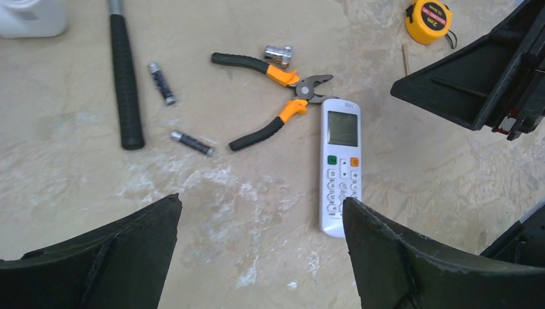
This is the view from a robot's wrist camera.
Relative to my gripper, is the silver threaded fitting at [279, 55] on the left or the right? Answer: right
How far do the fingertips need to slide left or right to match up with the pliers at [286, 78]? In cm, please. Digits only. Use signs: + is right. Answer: +1.9
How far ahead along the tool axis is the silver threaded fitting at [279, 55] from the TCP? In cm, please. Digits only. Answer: 19.4
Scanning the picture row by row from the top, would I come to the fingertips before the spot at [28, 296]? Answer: yes
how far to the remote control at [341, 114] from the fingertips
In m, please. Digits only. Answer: 0.183
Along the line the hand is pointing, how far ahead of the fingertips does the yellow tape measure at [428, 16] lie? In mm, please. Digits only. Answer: 289
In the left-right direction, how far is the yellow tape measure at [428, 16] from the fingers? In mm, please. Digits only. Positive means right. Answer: +205
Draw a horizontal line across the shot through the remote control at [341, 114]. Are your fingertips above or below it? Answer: below
